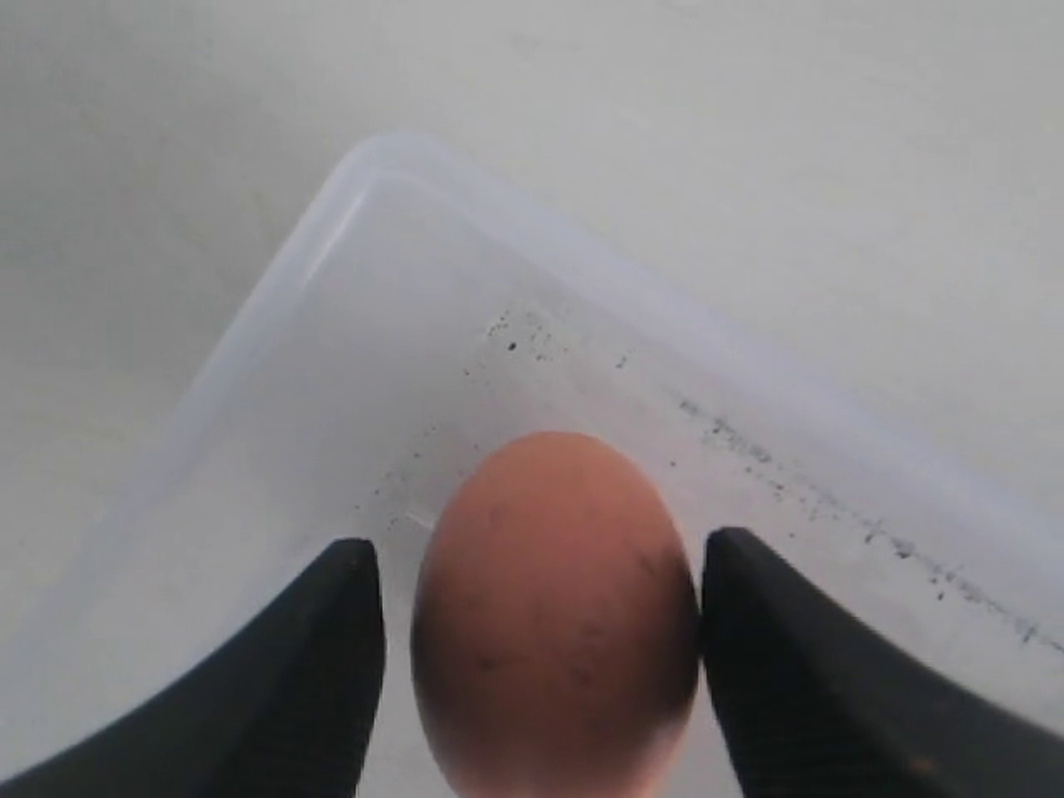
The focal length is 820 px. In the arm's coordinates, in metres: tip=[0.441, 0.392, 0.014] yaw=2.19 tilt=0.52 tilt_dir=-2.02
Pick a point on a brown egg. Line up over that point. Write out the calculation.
Brown egg: pixel (556, 647)
Where the gripper would land: (540, 597)
Offset right in the image ~ 0.006 m
Offset up in the image ~ -0.003 m
Image right, in the arm's axes = (cos(yaw), sin(yaw)) = (cos(2.19), sin(2.19)) = (-0.580, 0.814)
Image up, in the arm's axes = (-sin(yaw), cos(yaw)) = (-0.814, -0.580)
Move = offset right * image right + offset up * image up = 0.006 * (-0.580, 0.814) + (-0.003) * (-0.814, -0.580) = (-0.001, 0.007) m
Target = tip + move = (0.441, 0.392) + (-0.001, 0.007) = (0.440, 0.399) m
Length of the move = sqrt((-0.001)**2 + 0.007**2) = 0.007 m
Already lined up (within 0.02 m)? 0.007 < 0.02, so yes
